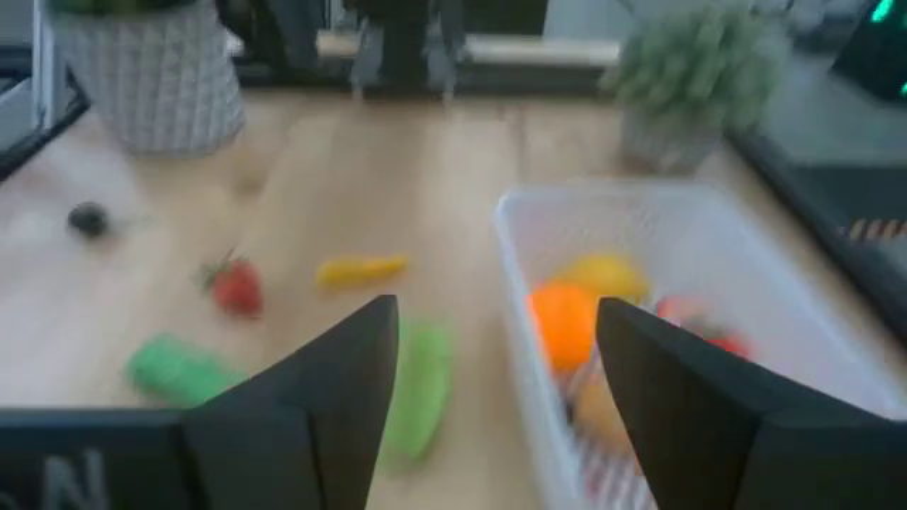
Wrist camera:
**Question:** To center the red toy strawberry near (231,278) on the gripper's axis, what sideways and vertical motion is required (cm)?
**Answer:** Move 15.7cm left and 6.7cm down.

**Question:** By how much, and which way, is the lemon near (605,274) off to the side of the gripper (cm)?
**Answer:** Looks like 8.8cm right.

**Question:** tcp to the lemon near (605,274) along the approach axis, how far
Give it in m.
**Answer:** About 0.175m along the axis.

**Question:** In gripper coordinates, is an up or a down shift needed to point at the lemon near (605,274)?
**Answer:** Move down.

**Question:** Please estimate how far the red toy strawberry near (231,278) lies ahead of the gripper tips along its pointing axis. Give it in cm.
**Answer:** 18.2cm forward.

